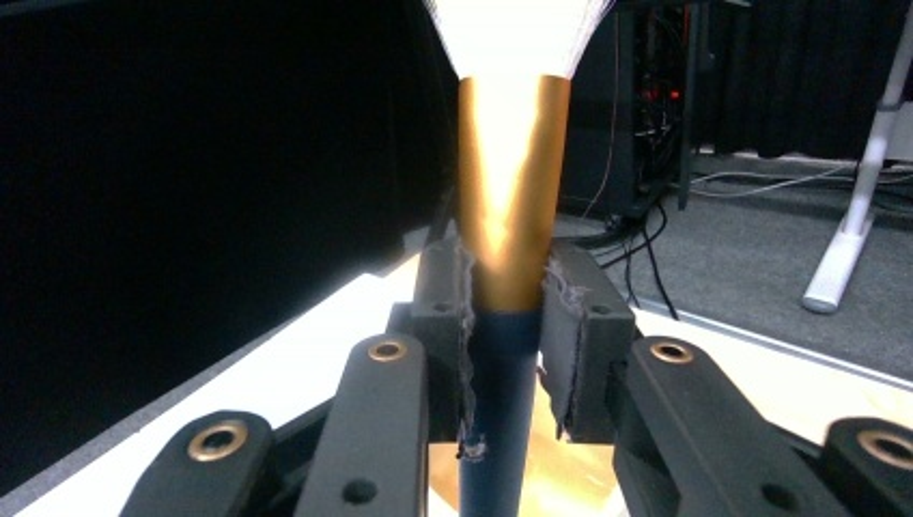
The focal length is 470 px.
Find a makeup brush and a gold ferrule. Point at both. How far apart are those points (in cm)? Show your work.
Makeup brush: pixel (515, 39), depth ≈ 8.1 cm
Gold ferrule: pixel (511, 106), depth ≈ 8.4 cm
Difference across the image ≈ 1.0 cm
Depth difference = 8.4 - 8.1 = 0.3 cm
Distance = √(difference across the image² + depth difference²) = √(1.0² + 0.3²) = 1.0 cm
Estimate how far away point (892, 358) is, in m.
1.020
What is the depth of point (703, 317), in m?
1.233
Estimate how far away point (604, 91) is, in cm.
137.8
